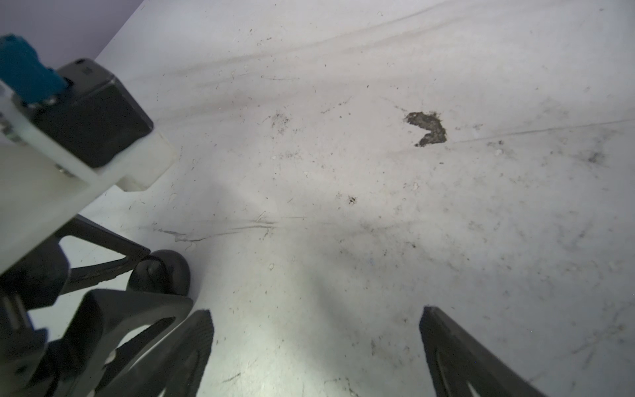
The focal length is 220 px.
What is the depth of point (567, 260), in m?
0.115
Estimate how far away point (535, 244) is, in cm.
12.0
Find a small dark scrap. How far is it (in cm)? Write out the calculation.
Location: (428, 121)
Edges: (422, 112), (429, 144)
Size in pixels = √((429 - 422)² + (144 - 112)²) = 33 px
Physical size ≈ 2.5 cm
Distance from the camera = focal length · physical size / size in pixels = 220 · 2.5 / 33 = 16.7 cm
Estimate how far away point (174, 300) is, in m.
0.141
